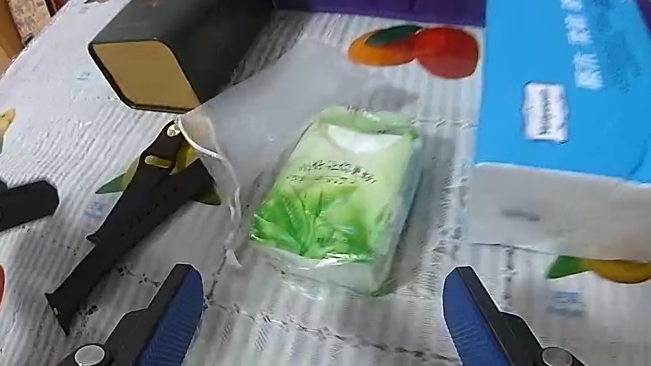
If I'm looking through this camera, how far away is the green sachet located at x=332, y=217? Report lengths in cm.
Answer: 16.5 centimeters
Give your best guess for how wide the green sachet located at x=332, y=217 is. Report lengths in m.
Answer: 0.057 meters
